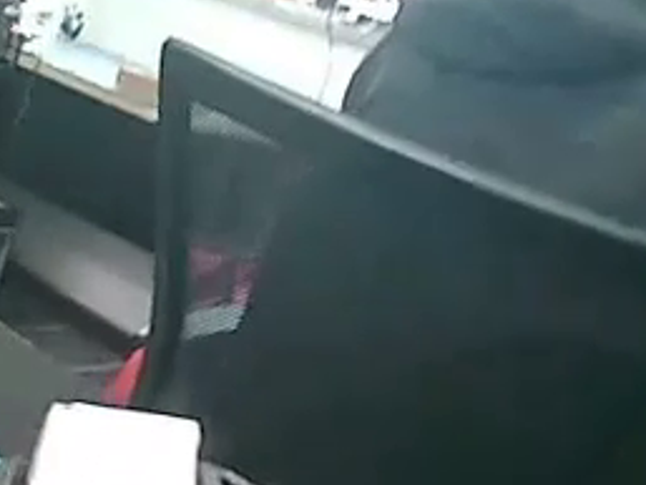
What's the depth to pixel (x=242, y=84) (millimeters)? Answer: about 766mm
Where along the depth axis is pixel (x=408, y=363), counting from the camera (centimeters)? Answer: about 70.8cm
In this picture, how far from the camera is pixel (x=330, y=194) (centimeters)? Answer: about 74.2cm
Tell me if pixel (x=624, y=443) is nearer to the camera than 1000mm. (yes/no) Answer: yes
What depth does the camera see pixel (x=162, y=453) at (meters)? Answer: about 0.123m
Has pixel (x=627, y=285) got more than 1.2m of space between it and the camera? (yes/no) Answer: no
